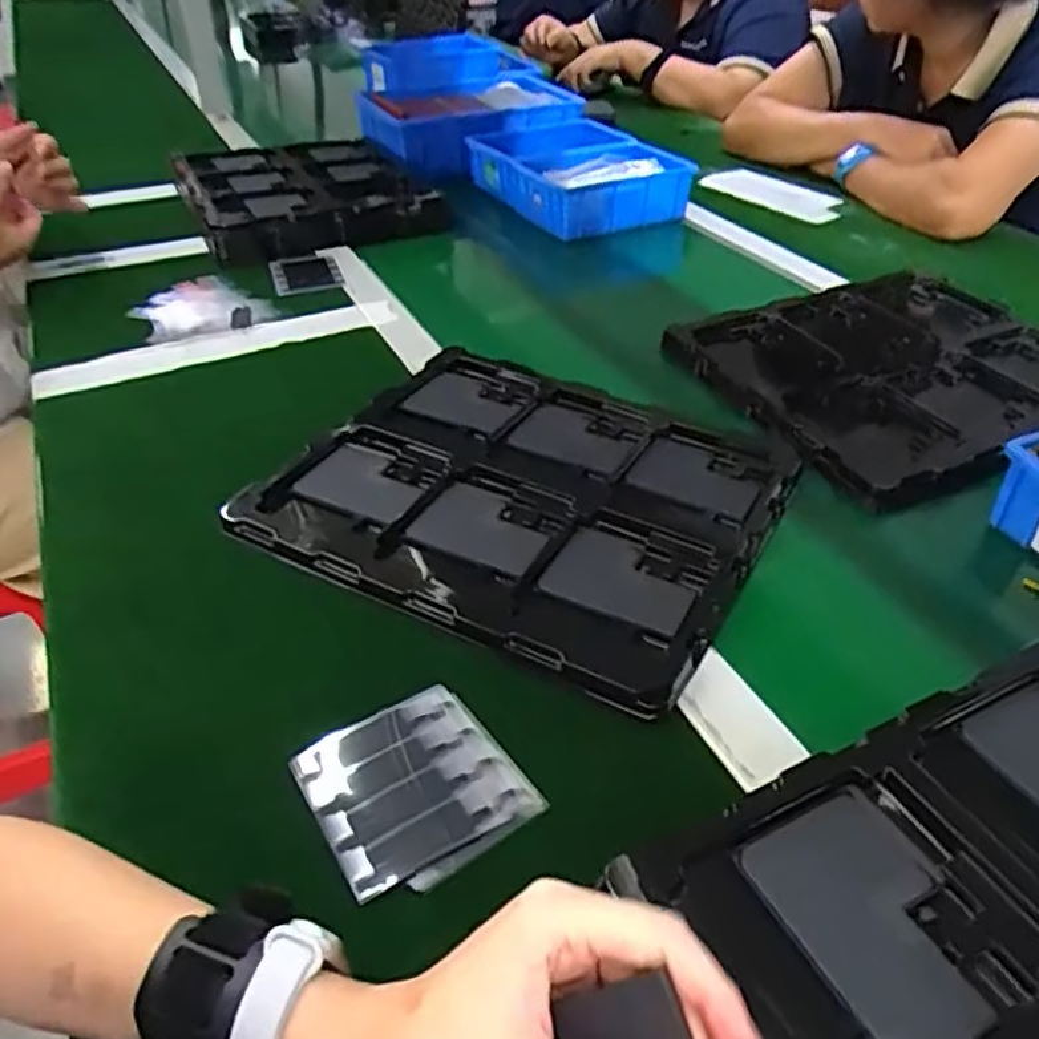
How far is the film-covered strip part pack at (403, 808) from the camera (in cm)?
40.0
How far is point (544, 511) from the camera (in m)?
0.57
